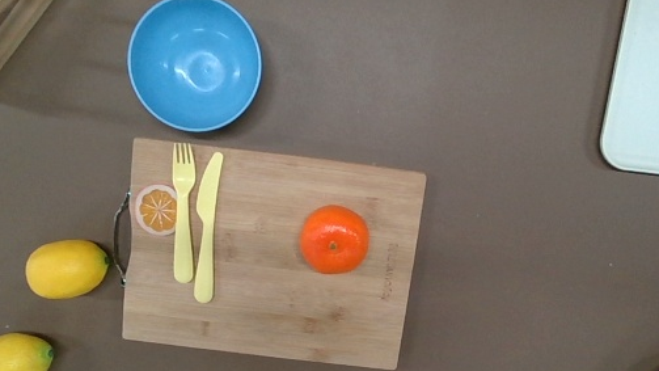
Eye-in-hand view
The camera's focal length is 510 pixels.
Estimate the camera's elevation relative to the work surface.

around 23.0 inches

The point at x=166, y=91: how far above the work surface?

around 1.0 inches

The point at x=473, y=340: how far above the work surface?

around 0.0 inches

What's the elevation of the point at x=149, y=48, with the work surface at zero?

around 1.5 inches

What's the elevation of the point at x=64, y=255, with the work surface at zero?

around 1.9 inches

